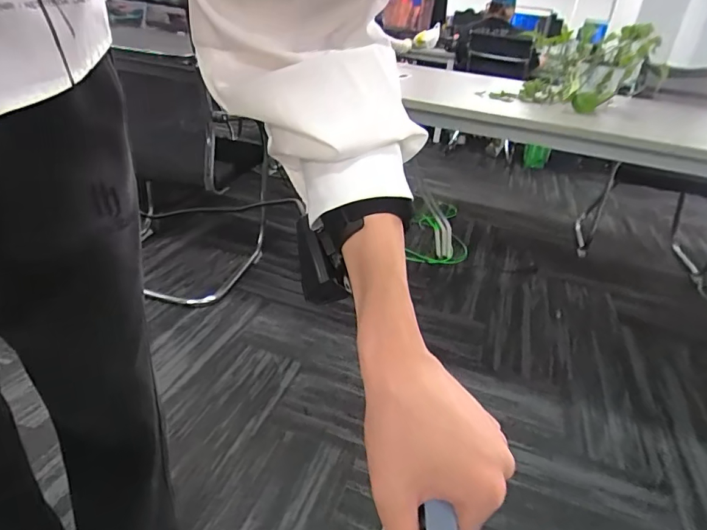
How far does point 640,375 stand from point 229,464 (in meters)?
1.411

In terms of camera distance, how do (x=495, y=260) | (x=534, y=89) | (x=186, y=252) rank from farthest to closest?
(x=495, y=260) → (x=186, y=252) → (x=534, y=89)

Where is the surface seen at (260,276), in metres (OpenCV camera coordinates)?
(-0.366, 0.044, 1.819)

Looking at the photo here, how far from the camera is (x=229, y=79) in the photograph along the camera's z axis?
1.114 ft

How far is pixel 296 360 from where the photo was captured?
1.393m

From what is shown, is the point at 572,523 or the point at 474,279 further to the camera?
the point at 474,279

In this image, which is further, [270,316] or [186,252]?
[186,252]

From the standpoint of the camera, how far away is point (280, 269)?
1.901m

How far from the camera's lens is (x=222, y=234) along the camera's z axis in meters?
2.049

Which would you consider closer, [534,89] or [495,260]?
[534,89]

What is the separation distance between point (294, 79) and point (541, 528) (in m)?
1.106

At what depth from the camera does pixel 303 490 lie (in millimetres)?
1038

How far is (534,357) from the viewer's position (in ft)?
5.537

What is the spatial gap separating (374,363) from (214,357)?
1.222 m

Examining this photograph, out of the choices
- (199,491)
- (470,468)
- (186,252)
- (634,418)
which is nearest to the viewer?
(470,468)

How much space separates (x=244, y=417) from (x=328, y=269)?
96.3 cm

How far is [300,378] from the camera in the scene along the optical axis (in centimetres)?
134.6

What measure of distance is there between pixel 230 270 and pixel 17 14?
1.513 m

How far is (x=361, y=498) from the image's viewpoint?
100.4cm

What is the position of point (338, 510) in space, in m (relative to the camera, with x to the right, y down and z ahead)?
(-0.032, 0.530, 1.001)

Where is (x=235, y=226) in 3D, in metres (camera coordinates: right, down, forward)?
(-0.518, -0.170, 2.039)

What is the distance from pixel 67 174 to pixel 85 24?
142 mm

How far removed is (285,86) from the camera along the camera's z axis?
0.304 meters
